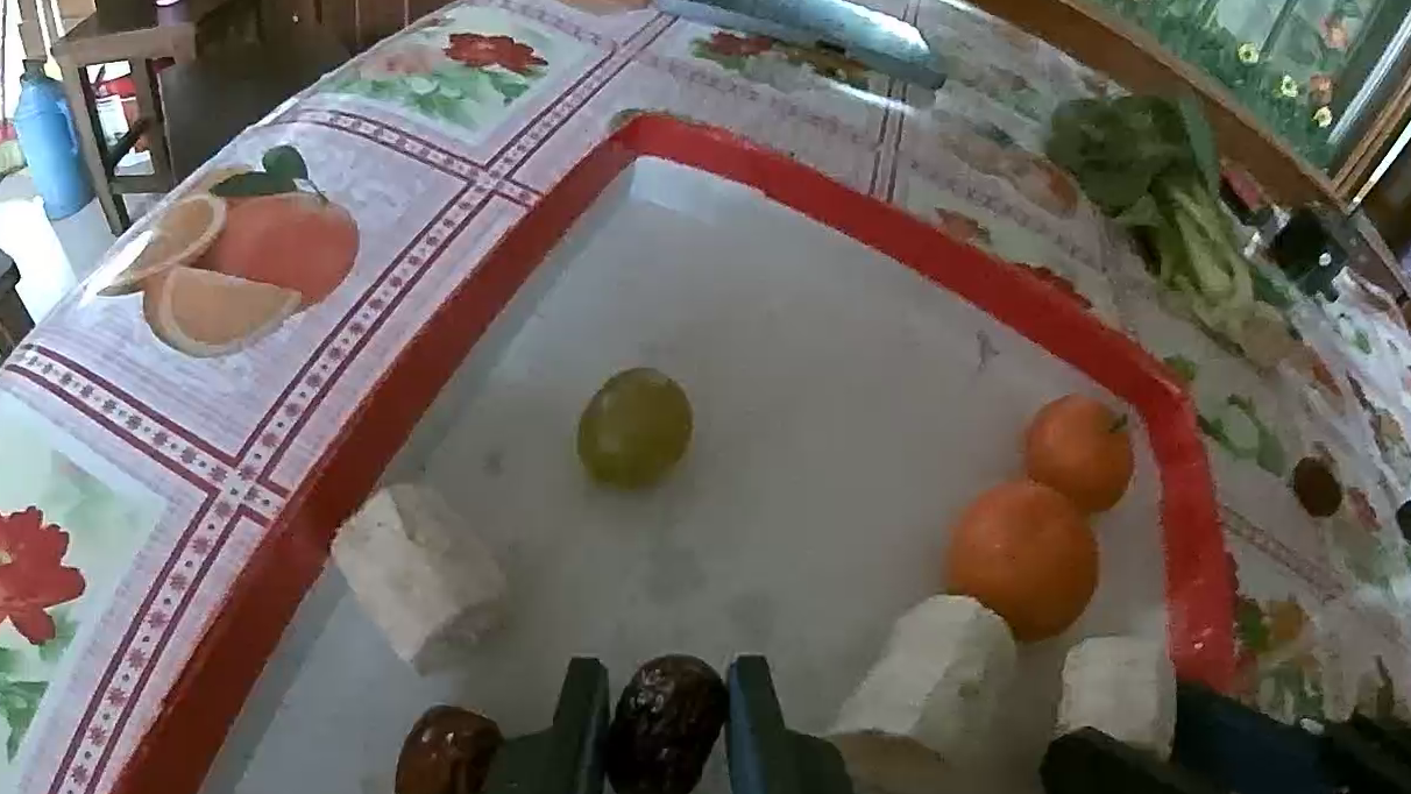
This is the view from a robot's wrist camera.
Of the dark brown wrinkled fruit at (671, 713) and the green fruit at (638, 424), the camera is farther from the green fruit.
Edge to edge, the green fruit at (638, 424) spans 2.7 centimetres.
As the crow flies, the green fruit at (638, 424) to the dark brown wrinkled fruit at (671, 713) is 6.1 centimetres.
